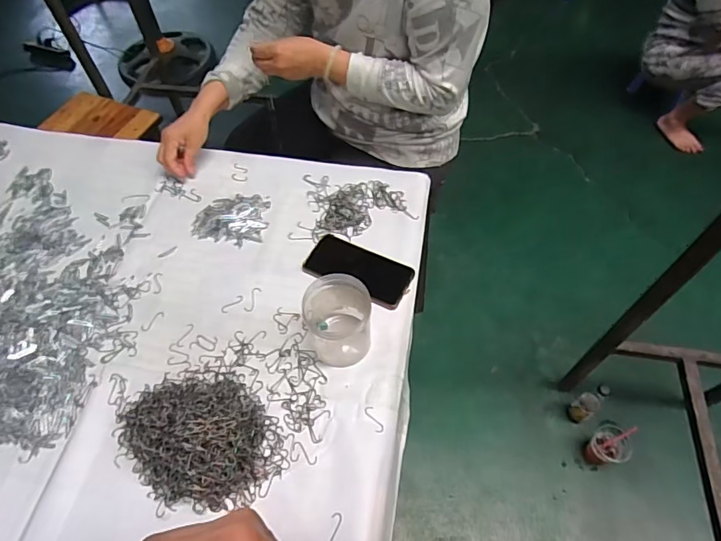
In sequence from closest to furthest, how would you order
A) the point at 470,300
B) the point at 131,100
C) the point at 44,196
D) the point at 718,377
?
1. the point at 44,196
2. the point at 718,377
3. the point at 470,300
4. the point at 131,100

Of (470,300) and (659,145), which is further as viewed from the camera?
(659,145)

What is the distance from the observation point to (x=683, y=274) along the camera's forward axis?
88.3 centimetres

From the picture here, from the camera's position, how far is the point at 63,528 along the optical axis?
22.22 inches

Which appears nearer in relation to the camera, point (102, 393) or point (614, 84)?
point (102, 393)

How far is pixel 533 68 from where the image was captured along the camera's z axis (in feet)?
7.462

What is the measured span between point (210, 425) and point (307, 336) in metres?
0.191

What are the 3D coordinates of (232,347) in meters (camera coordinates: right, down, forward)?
(-0.189, 0.114, 0.689)

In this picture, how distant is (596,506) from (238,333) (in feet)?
3.742

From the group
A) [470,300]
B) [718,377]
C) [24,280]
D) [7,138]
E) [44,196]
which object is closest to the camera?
[24,280]

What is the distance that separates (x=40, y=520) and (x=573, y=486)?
4.118 ft

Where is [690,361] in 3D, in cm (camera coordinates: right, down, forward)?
(78.9, 21.8, 110.8)

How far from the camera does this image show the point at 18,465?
60.6cm

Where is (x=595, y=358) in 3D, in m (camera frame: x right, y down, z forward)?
(0.606, 0.227, 1.198)

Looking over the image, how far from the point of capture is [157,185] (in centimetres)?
87.5

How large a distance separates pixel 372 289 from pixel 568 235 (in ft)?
4.185

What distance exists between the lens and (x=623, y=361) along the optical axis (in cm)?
169.9

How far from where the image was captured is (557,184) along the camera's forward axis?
1834 millimetres

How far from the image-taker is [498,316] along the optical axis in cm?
153.9

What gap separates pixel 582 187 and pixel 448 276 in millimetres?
676

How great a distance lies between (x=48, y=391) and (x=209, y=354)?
0.223m

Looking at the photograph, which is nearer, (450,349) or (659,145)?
(450,349)

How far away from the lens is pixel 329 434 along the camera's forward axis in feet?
2.010
